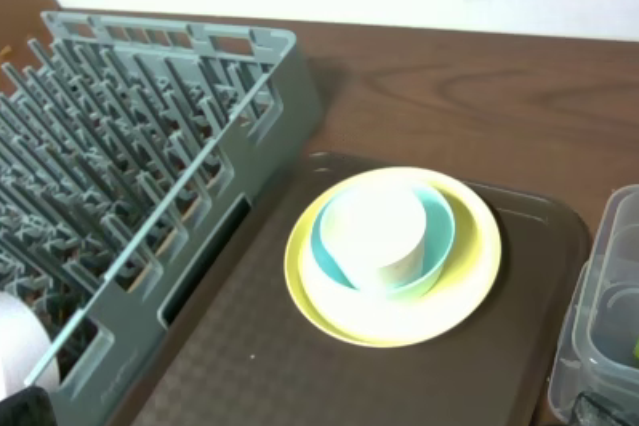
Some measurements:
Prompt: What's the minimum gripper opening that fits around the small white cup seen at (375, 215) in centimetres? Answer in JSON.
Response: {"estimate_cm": 7.3}

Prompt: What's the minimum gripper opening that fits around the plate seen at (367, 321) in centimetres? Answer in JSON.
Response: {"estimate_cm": 18.6}

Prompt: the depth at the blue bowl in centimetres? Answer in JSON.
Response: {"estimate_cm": 40.5}

